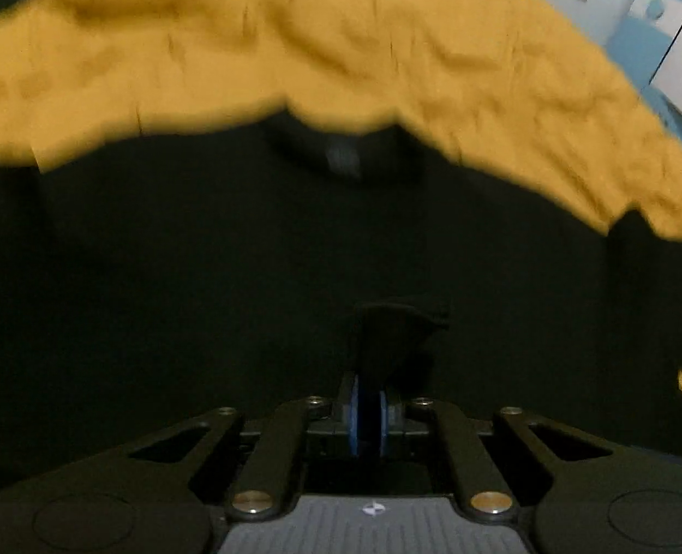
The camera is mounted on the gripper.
Between the point at (55, 155) and the point at (326, 130), the one more in the foreground is the point at (55, 155).
By my estimate, the point at (495, 124) is 46.7 cm from the camera.
The z-distance from the camera to the point at (138, 1) is 48.1 cm.
The point at (620, 293) and the point at (495, 124) sit about 27.8 cm from each other.
Depth-wise, of the point at (546, 290) and the point at (577, 144), the nearer is the point at (546, 290).
The estimated depth of the point at (620, 293) from the camera is 29.3 cm.
